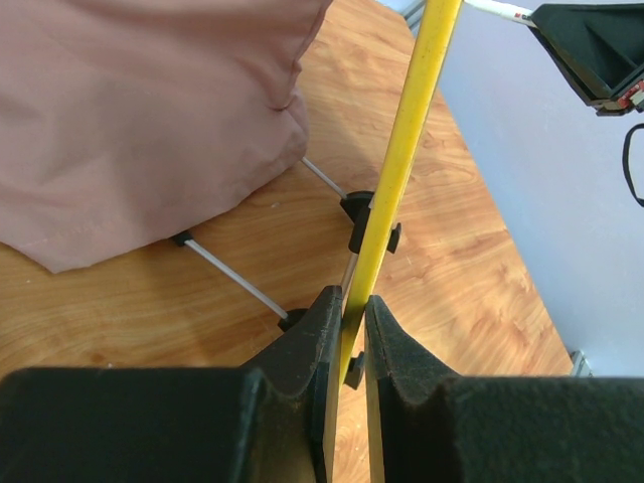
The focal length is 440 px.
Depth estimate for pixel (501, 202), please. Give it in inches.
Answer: From where the picture was taken, pixel (501, 202) is about 31.4 inches away.
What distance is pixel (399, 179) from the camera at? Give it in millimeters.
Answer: Pixel (399, 179) has a depth from the camera of 104 millimeters.
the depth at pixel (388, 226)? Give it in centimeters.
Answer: The distance between the lens and pixel (388, 226) is 11.3 centimeters.
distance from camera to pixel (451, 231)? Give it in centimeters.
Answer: The z-distance from the camera to pixel (451, 231) is 57.5 centimeters.
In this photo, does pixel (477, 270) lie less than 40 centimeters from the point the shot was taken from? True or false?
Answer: false
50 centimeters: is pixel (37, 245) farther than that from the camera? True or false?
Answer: false
